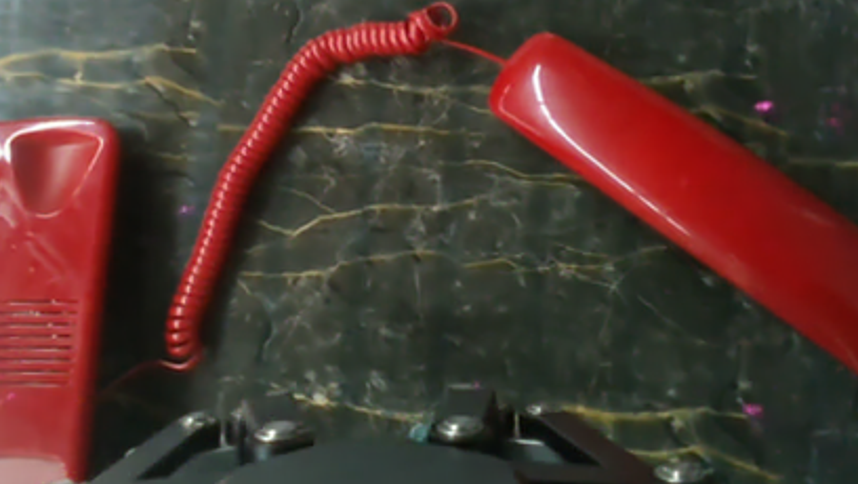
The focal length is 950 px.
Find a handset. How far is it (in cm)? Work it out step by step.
Pixel: (701, 190)
Edge pixels: (680, 244), (745, 151)
Size in the image = √((745 - 680)² + (244 - 151)²) = 113 px
Physical size ≈ 4.5 cm
Depth = focal length × physical size / size in the image = 950 × 4.5 / 113 = 37.8 cm
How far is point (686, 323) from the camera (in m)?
0.411
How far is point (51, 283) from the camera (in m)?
0.407
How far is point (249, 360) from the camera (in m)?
0.429
